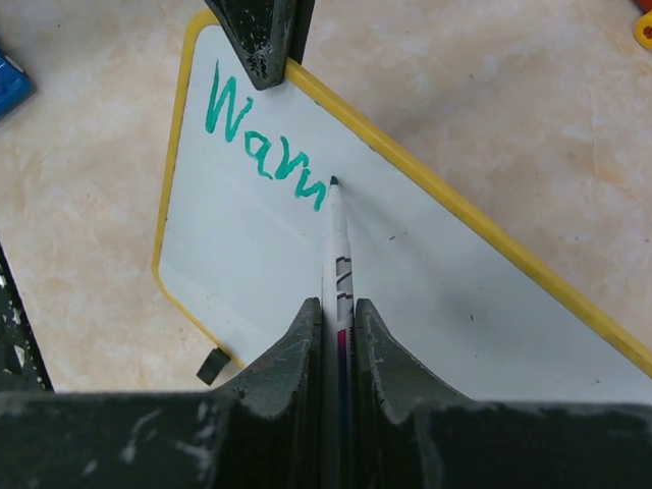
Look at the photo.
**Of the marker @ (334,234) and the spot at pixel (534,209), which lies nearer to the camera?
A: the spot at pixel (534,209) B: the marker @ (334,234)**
B

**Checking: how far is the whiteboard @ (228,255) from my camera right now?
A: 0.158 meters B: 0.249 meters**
B

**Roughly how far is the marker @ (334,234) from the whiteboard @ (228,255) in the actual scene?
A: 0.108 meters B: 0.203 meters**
A

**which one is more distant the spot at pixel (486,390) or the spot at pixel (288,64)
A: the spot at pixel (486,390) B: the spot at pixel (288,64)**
A

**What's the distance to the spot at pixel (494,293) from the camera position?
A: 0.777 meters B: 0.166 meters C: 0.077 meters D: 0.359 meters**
B

